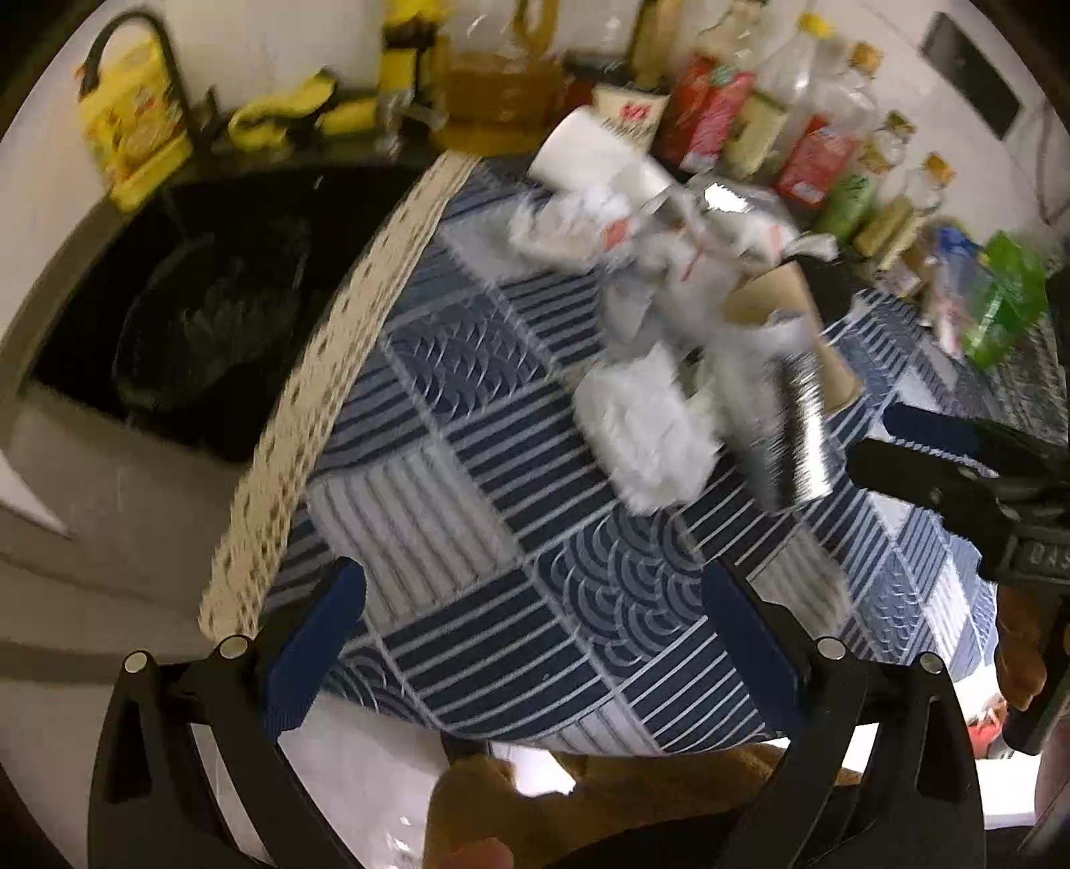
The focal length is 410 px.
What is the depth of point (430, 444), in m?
0.20
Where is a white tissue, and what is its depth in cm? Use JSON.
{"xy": [652, 438], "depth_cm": 17.4}
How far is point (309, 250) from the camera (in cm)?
31.5
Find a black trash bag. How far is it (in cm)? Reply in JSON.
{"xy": [221, 303], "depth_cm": 37.9}
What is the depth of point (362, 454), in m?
0.19
